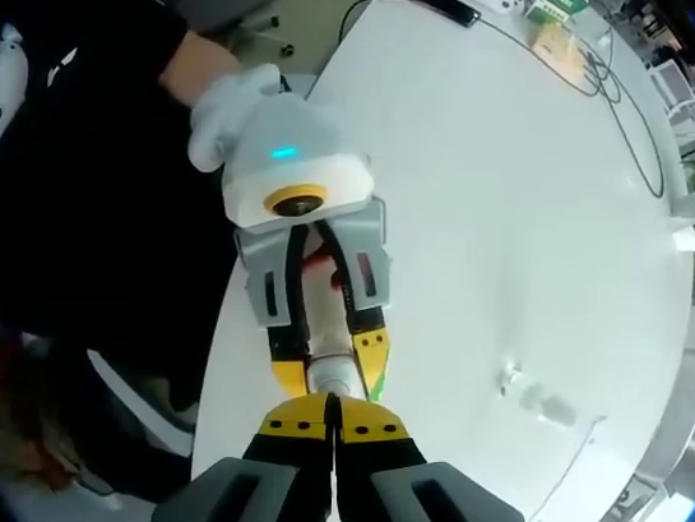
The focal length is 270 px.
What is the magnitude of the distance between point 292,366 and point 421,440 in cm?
17.4

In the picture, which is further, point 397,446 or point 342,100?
point 342,100

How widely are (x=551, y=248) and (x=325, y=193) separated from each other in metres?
0.276

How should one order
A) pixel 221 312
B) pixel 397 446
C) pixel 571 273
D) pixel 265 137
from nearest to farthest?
pixel 397 446 → pixel 265 137 → pixel 221 312 → pixel 571 273

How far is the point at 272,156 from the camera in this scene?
9.1 cm

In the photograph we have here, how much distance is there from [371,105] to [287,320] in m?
0.219

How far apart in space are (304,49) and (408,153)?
4.154ft

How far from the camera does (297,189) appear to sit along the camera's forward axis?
0.101m

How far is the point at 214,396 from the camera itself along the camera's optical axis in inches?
8.37

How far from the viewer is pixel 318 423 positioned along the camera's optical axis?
80 millimetres

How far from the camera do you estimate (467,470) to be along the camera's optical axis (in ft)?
0.725

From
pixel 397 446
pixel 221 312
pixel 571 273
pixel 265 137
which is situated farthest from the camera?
pixel 571 273

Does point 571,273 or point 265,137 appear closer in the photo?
point 265,137

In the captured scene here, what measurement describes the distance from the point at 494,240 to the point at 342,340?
0.567 feet

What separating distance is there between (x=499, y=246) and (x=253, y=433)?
0.302 m

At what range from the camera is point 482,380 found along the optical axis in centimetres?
22.9

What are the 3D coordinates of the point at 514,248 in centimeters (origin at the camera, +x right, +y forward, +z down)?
(17.1, 24.0, -1.4)

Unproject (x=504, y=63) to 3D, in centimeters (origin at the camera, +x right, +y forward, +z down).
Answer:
(22.6, 26.3, -28.6)

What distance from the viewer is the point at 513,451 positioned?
226 mm

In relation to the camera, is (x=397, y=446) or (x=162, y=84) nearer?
(x=397, y=446)

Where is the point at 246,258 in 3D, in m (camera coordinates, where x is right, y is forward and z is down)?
(-0.061, 0.157, -0.002)

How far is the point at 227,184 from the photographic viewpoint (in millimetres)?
94

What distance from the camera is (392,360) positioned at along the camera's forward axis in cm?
22.5
